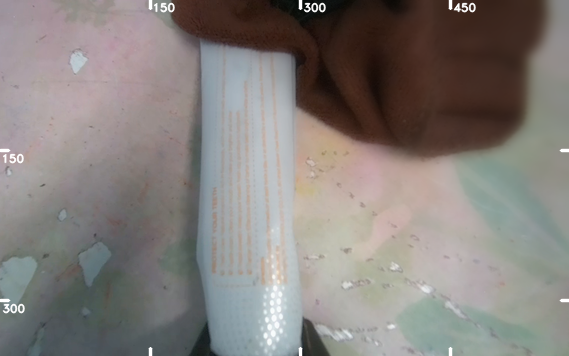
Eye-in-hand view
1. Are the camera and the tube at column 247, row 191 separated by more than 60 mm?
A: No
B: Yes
B
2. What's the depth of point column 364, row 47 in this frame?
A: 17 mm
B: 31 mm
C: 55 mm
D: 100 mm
D
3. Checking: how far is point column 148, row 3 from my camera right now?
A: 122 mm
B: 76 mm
A
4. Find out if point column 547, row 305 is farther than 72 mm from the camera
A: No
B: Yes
B
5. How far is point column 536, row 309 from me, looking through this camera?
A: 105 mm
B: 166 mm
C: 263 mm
A
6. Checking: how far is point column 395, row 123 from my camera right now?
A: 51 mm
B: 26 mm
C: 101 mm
C
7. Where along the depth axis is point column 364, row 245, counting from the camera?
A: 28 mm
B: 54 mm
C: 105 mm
C
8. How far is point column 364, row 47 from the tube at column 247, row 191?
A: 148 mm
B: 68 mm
B
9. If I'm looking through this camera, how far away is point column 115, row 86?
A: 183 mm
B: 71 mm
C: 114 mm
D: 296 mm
C
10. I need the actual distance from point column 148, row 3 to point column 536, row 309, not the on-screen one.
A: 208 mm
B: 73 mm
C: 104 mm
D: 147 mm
A
